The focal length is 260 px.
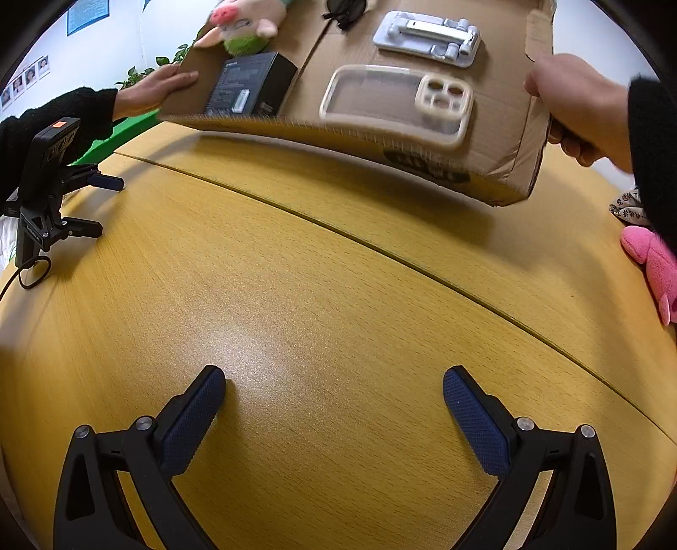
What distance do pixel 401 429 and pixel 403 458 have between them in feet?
0.04

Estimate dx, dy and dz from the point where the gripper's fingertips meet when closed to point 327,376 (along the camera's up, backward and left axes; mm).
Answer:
(-2, 16, 4)

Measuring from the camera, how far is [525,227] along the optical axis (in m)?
0.17

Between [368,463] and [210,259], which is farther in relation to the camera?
[210,259]

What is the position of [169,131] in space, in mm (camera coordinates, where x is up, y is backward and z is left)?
(308, -351, 316)

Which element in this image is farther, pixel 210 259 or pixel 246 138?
pixel 246 138

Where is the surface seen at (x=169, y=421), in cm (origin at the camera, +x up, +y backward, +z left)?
(-4.3, -6.6, 5.5)

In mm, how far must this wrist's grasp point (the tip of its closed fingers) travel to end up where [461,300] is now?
77

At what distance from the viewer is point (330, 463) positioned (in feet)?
0.30

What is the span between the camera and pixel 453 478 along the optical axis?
83mm

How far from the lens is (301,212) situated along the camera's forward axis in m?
0.18

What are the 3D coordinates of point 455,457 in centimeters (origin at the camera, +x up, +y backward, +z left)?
(-7.3, -8.9, -5.3)

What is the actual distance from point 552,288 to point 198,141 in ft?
1.42

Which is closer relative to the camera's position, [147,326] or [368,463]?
[368,463]

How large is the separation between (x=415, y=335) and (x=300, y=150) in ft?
0.72

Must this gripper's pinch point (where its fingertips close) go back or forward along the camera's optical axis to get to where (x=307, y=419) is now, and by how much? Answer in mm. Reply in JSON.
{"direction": "back", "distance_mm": 27}

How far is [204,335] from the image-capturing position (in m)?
0.12

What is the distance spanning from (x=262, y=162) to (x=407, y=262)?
6.91 inches

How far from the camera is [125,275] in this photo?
0.482 feet

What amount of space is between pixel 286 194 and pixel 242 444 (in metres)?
0.17

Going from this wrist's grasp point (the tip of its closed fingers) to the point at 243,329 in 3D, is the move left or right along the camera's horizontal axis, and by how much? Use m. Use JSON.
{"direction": "left", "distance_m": 0.048}

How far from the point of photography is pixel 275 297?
0.14 metres

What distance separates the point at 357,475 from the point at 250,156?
0.926 ft

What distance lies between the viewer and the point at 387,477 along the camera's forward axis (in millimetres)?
86

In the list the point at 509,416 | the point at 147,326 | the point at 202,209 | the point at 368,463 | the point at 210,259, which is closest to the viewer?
the point at 509,416

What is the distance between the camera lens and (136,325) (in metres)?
0.12

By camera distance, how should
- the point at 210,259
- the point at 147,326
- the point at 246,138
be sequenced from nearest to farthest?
the point at 147,326, the point at 210,259, the point at 246,138
